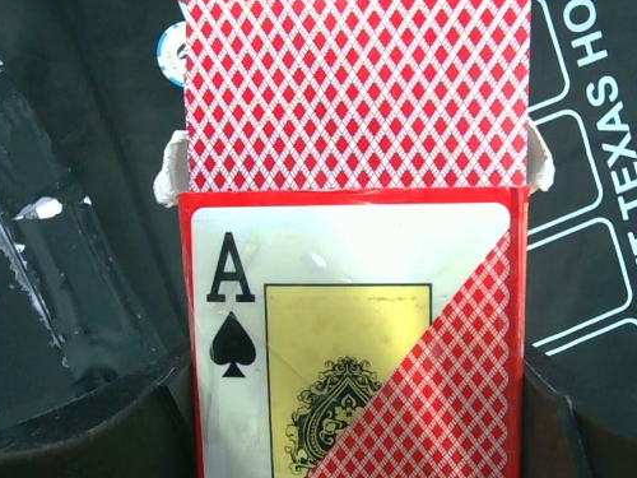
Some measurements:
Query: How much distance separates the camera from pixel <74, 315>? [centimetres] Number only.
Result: 37.2
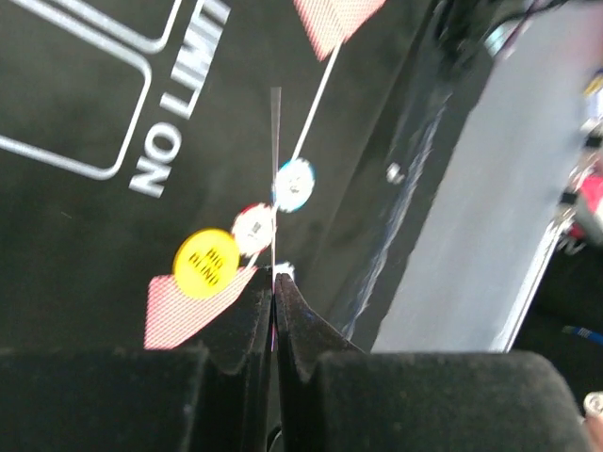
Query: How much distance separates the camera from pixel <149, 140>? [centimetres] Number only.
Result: 24.6
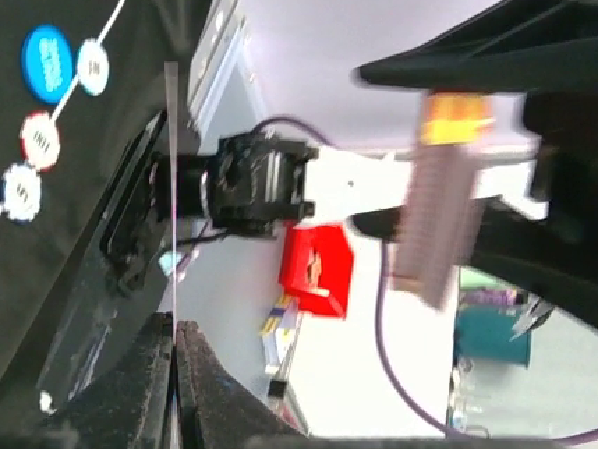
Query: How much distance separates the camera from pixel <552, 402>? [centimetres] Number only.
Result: 265.8
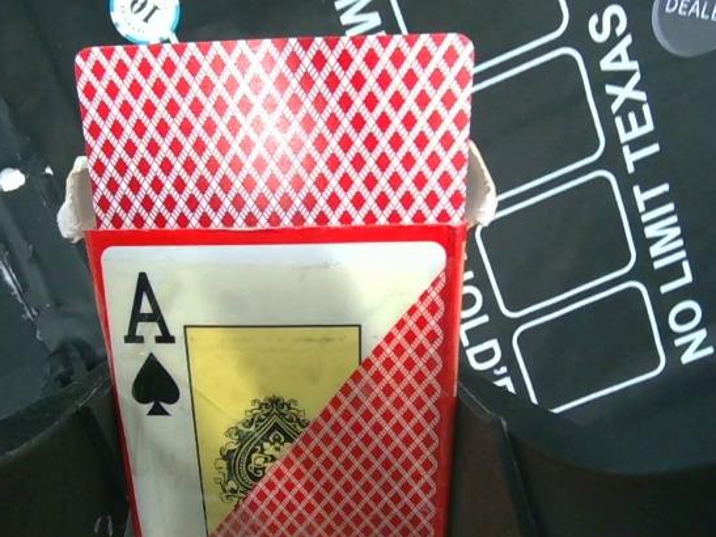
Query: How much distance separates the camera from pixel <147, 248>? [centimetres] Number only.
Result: 9.4
